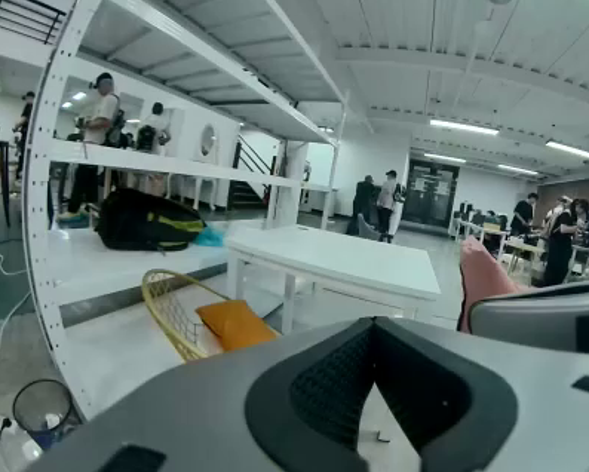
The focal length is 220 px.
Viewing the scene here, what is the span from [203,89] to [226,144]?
3.10 metres

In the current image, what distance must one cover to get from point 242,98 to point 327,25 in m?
1.83

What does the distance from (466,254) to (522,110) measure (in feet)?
11.34

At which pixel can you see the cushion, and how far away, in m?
[239, 324], 0.719 m

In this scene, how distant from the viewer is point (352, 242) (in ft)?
3.61

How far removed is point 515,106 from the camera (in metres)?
1.93

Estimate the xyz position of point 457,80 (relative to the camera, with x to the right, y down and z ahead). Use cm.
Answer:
(210.6, -216.4, 206.5)

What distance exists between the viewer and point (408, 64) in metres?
1.92

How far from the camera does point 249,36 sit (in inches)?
44.20

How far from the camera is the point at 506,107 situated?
2084 millimetres

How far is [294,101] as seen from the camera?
2106mm

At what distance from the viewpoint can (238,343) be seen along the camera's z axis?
63.8 cm

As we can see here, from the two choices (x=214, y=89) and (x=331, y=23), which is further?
(x=331, y=23)

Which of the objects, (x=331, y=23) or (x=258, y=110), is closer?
(x=258, y=110)

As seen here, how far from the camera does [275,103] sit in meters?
1.09

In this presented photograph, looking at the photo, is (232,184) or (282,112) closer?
(282,112)

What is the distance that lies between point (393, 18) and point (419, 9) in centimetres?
30.3

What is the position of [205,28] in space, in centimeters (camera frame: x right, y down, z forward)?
(-65.6, -122.6, 109.5)
